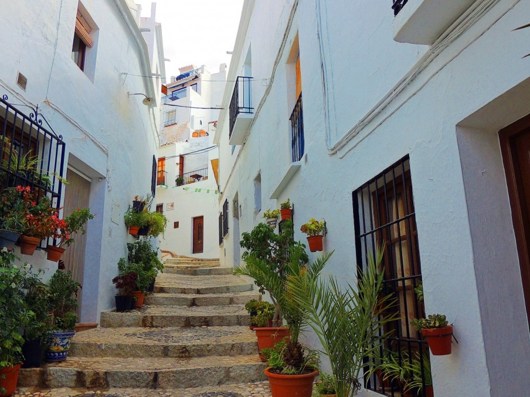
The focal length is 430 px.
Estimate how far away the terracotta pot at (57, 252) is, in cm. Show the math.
Endpoints: (46, 250), (64, 250)
Actual size ≈ 19.9 cm
Apparent size = 64 − 46 = 18 px
Depth = focal length × actual size / apparent size = 430 × 19.9 / 18 = 475.4 cm
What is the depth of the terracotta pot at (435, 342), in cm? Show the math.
Endpoints: (421, 332), (453, 332)
Actual size ≈ 18.4 cm
Apparent size = 453 − 421 = 32 px
Depth = focal length × actual size / apparent size = 430 × 18.4 / 32 = 247.2 cm
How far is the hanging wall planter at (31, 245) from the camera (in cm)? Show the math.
Endpoints: (19, 240), (41, 240)
Actual size ≈ 20.7 cm
Apparent size = 41 − 19 = 22 px
Depth = focal length × actual size / apparent size = 430 × 20.7 / 22 = 404.6 cm
